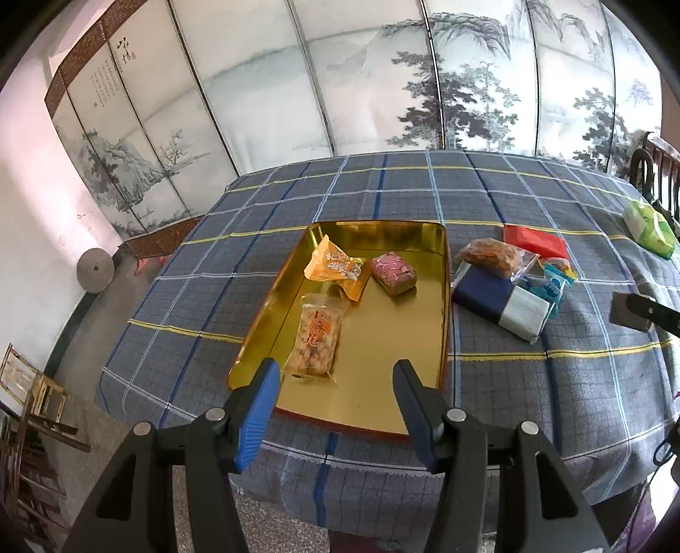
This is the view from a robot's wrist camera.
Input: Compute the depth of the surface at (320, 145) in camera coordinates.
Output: 41.0 inches.
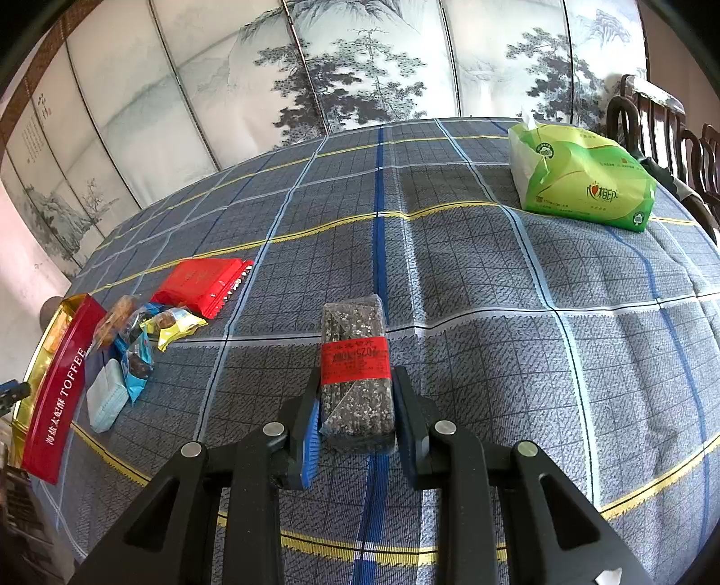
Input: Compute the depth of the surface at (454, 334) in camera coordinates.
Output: 5.3 inches.
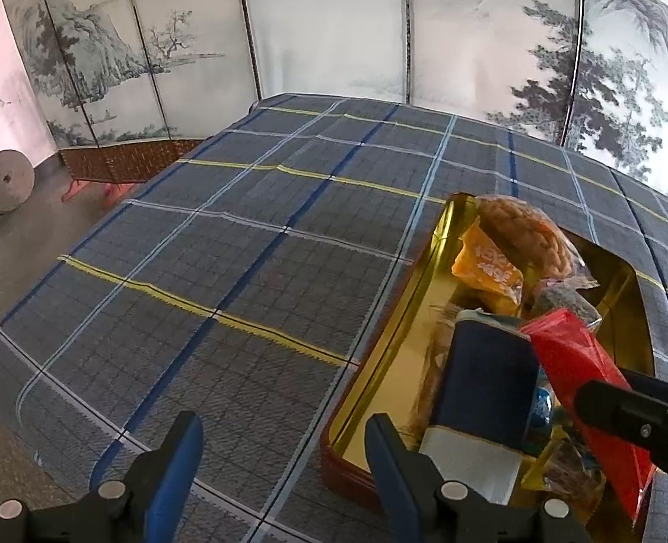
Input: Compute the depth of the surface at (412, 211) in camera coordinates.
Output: 13.8 inches.
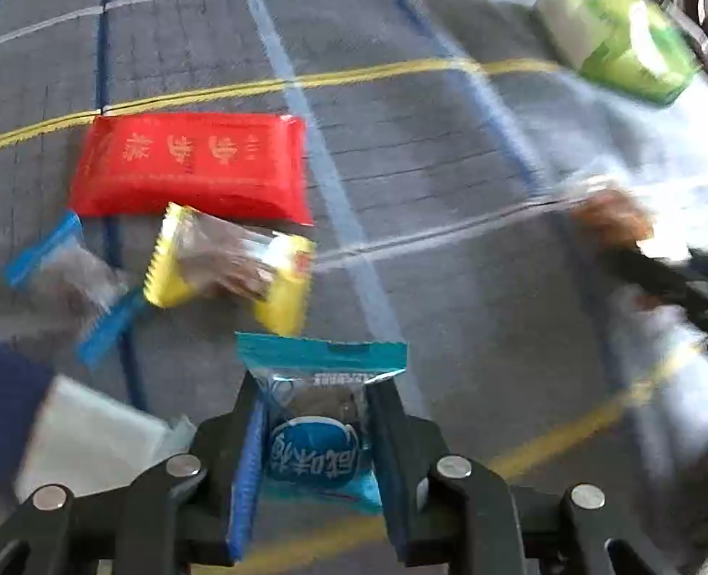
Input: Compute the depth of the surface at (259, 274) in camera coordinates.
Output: 6.4 inches.
